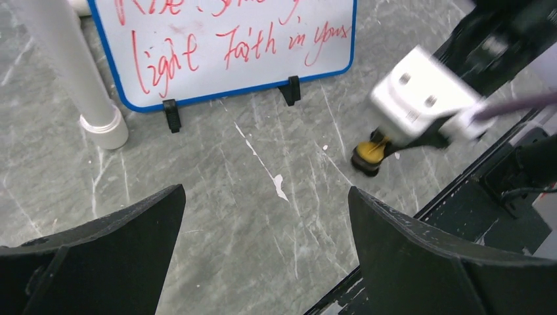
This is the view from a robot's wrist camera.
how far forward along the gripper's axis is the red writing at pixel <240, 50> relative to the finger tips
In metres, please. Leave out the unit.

0.217

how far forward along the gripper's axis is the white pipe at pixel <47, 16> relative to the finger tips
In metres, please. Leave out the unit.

0.076

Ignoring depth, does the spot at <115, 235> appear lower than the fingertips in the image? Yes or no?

yes

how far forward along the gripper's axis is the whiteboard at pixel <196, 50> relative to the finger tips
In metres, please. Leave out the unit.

0.196

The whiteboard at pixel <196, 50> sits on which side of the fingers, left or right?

left

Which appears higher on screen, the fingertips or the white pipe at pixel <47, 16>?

the white pipe at pixel <47, 16>

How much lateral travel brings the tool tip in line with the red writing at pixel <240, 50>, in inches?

left: 1.5

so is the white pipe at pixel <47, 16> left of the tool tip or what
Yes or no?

yes

